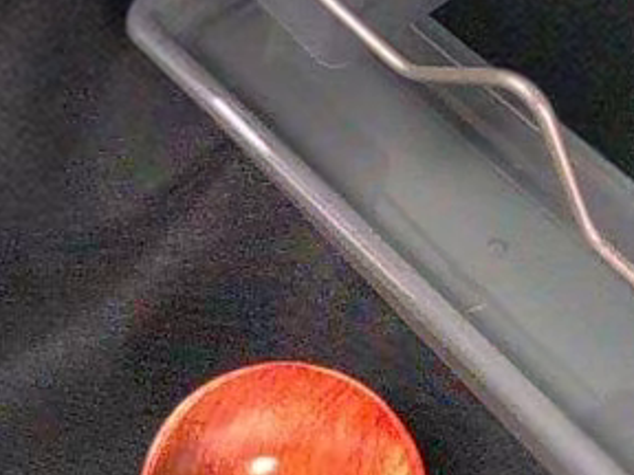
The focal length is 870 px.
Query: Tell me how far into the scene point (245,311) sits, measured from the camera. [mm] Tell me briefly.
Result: The depth of point (245,311) is 221 millimetres.
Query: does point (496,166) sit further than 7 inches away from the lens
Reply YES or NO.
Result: YES
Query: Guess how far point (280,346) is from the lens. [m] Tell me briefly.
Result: The range from the camera to point (280,346) is 0.218 metres.
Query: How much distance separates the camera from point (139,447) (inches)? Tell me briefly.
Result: In this image, the depth of point (139,447) is roughly 8.1 inches.
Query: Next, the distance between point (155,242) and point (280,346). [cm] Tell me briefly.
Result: The distance of point (155,242) from point (280,346) is about 4.3 centimetres.
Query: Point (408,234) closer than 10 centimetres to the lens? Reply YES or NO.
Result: NO
